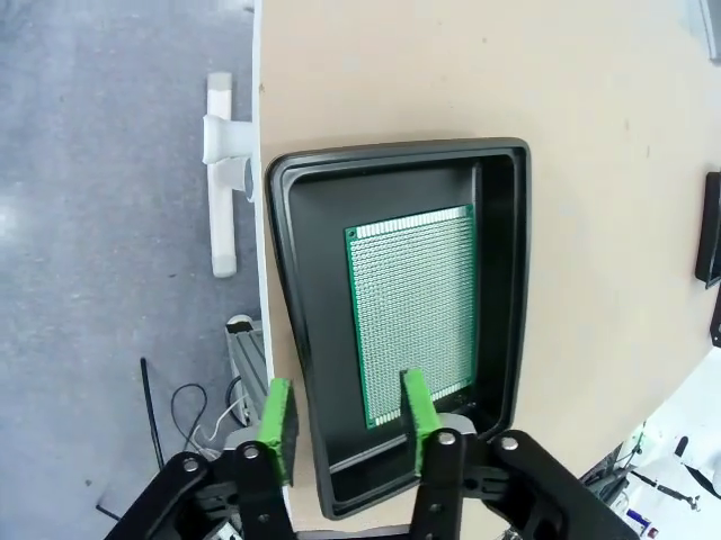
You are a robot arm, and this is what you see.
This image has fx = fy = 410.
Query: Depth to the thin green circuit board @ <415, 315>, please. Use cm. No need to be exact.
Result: 22 cm or so.
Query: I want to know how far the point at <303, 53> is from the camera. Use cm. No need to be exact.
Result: 16 cm or so.
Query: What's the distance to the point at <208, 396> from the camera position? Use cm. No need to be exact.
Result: 112 cm, roughly.
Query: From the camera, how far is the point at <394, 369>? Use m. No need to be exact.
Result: 0.23 m from the camera.
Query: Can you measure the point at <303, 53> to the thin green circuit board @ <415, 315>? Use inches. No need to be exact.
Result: About 6 in.
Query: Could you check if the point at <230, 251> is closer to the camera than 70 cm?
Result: No.
